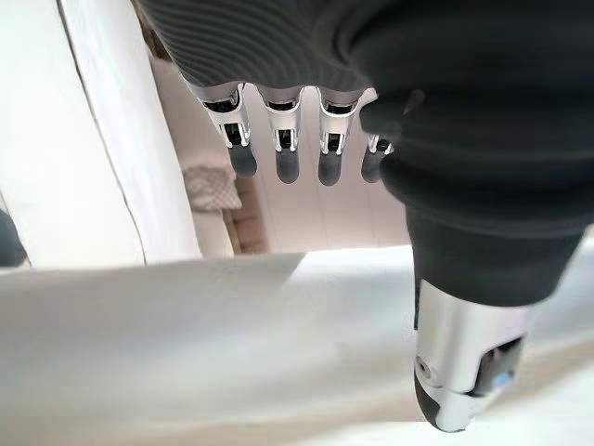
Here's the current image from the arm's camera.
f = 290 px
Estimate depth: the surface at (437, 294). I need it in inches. 2.6 in from the camera.
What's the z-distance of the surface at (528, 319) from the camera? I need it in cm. The camera is 6.5 cm from the surface at (528, 319).
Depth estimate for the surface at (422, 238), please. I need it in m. Roughly 0.065 m.
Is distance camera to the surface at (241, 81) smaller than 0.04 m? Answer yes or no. no
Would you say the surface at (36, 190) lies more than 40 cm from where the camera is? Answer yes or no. yes
